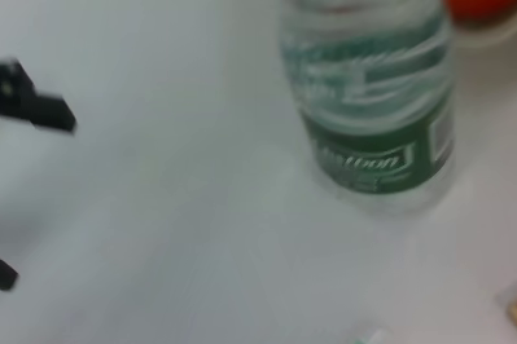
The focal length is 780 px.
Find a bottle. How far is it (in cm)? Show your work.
Location: (366, 35)
Edges: (282, 29), (449, 26)
Span in the image = sqrt((449 - 282)^2 + (29 - 26)^2) = 167 px
Real span: about 5.6 cm
Distance from the camera = focal length * real span / span in the image = 780 * 5.6 / 167 = 26.2 cm
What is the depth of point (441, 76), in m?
0.276
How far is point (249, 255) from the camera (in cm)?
36.5
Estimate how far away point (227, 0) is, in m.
0.452
